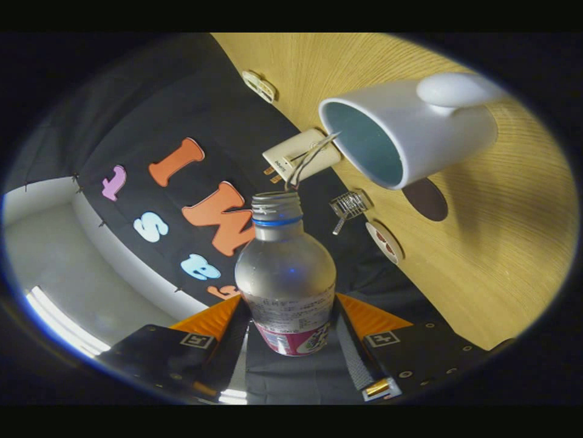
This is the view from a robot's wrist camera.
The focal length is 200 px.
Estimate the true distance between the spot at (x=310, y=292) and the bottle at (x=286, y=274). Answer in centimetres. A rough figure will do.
about 2 cm
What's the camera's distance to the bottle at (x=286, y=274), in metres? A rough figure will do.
about 0.10 m
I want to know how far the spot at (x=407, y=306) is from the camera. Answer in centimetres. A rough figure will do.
about 84 cm
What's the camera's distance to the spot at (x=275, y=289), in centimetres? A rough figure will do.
about 10 cm
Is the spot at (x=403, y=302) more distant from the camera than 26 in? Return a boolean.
true
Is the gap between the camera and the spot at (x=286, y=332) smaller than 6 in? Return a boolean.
true
